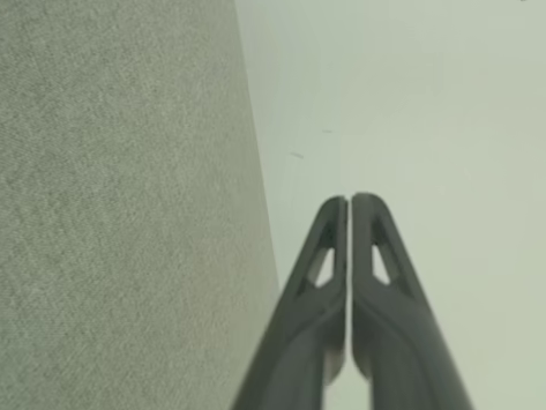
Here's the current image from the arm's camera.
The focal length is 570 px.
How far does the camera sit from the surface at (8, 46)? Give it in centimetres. 19.6 cm
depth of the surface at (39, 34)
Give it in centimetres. 20.9 cm
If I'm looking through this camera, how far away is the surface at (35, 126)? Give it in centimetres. 20.8 cm
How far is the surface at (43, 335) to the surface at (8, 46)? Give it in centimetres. 10.2 cm
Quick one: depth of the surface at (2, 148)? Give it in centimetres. 19.5 cm
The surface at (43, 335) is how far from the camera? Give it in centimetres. 21.4 cm
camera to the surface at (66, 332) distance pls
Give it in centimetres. 22.4 cm
